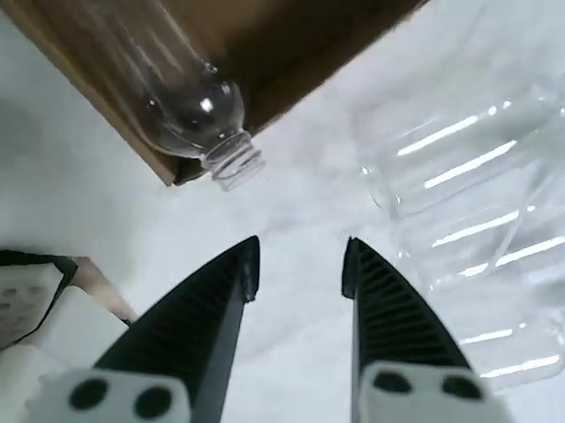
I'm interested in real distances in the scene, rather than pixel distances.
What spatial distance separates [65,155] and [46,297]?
74 millimetres

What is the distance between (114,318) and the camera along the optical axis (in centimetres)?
24.2

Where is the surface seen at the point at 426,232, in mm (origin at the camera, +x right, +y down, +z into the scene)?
(82, 12, 241)

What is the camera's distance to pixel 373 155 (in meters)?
0.220

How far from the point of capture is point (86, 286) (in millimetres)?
231

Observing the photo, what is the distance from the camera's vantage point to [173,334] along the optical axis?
0.305 ft

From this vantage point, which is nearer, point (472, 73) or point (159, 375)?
point (159, 375)

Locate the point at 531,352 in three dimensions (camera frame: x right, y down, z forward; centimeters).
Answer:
(17.1, 10.0, 28.3)

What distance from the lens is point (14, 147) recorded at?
0.619 feet

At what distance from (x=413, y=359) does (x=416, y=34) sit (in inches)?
6.85

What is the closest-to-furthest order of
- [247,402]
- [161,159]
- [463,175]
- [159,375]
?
1. [159,375]
2. [161,159]
3. [463,175]
4. [247,402]

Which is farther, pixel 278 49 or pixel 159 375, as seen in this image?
pixel 278 49

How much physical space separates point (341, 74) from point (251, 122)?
0.063 m

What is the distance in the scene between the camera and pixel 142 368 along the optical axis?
83mm

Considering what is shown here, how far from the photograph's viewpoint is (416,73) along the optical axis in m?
0.209

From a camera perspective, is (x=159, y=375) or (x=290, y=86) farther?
(x=290, y=86)

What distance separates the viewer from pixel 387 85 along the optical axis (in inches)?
8.23

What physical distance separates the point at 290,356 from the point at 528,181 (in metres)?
0.193

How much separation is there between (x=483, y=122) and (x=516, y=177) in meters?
0.043

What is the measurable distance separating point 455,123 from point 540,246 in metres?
0.106

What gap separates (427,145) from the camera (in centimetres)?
22.3

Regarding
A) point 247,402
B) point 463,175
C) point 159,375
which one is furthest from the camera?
point 247,402

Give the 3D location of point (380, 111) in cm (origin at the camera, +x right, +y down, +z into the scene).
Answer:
(4.8, -5.4, 21.3)
